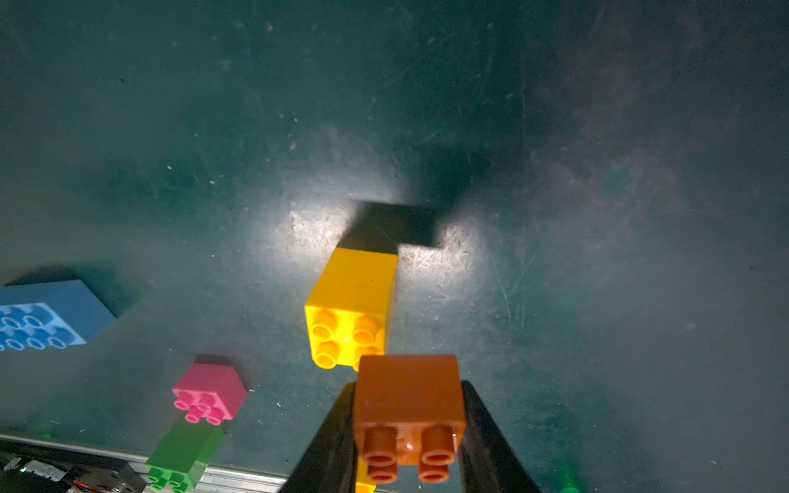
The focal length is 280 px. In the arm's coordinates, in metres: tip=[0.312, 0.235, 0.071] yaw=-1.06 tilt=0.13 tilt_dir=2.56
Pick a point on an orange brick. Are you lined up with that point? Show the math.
Orange brick: at (409, 411)
Where the gripper would land: (400, 400)
Error right in the image ≈ 0.005 m
Error up in the image ≈ 0.020 m (measured parallel to the ground, though from here the point appears below the landing spot)
Image right, in the arm's axes = (cos(yaw), sin(yaw)) = (cos(-1.06), sin(-1.06)) = (0.489, -0.872)
Image up, in the arm's axes = (-sin(yaw), cos(yaw)) = (0.872, 0.489)
Move = error right × image right + error up × image up = 0.005 × (0.489, -0.872) + 0.020 × (0.872, 0.489) = (0.020, 0.005) m
Target = tip + move = (0.312, 0.235) + (0.020, 0.005) = (0.332, 0.240) m
Distance to move = √(0.020² + 0.005²) = 0.021 m
Lined up (within 0.02 m)? 0.021 ≥ 0.02, so no
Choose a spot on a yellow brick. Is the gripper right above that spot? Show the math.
Yellow brick: at (349, 307)
Where the gripper would land: (400, 400)
Error right in the image ≈ -0.022 m
Error up in the image ≈ 0.017 m
Image right, in the arm's axes = (cos(yaw), sin(yaw)) = (cos(-1.06), sin(-1.06)) = (0.489, -0.872)
Image up, in the arm's axes = (-sin(yaw), cos(yaw)) = (0.872, 0.489)
Move = error right × image right + error up × image up = -0.022 × (0.489, -0.872) + 0.017 × (0.872, 0.489) = (0.004, 0.027) m
Target = tip + move = (0.312, 0.235) + (0.004, 0.027) = (0.316, 0.262) m
Distance to move = √(0.004² + 0.027²) = 0.027 m
Lined up (within 0.02 m)? 0.027 ≥ 0.02, so no
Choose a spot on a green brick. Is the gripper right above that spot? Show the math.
Green brick: at (176, 464)
Where the gripper would land: (400, 400)
Error right in the image ≈ -0.174 m
Error up in the image ≈ -0.151 m
Image right, in the arm's axes = (cos(yaw), sin(yaw)) = (cos(-1.06), sin(-1.06)) = (0.489, -0.872)
Image up, in the arm's axes = (-sin(yaw), cos(yaw)) = (0.872, 0.489)
Move = error right × image right + error up × image up = -0.174 × (0.489, -0.872) + (-0.151) × (0.872, 0.489) = (-0.217, 0.078) m
Target = tip + move = (0.312, 0.235) + (-0.217, 0.078) = (0.095, 0.313) m
Distance to move = √((-0.217)² + 0.078²) = 0.231 m
Lined up (within 0.02 m)? 0.231 ≥ 0.02, so no
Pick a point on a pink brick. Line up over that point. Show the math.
Pink brick: at (209, 391)
Where the gripper would land: (400, 400)
Error right in the image ≈ -0.133 m
Error up in the image ≈ -0.082 m (measured parallel to the ground, though from here the point appears above the landing spot)
Image right, in the arm's axes = (cos(yaw), sin(yaw)) = (cos(-1.06), sin(-1.06)) = (0.489, -0.872)
Image up, in the arm's axes = (-sin(yaw), cos(yaw)) = (0.872, 0.489)
Move = error right × image right + error up × image up = -0.133 × (0.489, -0.872) + (-0.082) × (0.872, 0.489) = (-0.137, 0.076) m
Target = tip + move = (0.312, 0.235) + (-0.137, 0.076) = (0.175, 0.311) m
Distance to move = √((-0.137)² + 0.076²) = 0.157 m
Lined up before the move (within 0.02 m)? 0.157 ≥ 0.02, so no
